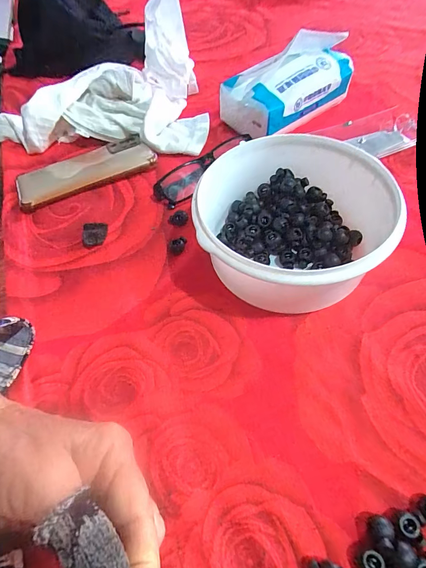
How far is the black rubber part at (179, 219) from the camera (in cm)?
36.0
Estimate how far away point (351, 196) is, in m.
0.256
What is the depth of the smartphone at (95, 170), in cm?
41.3
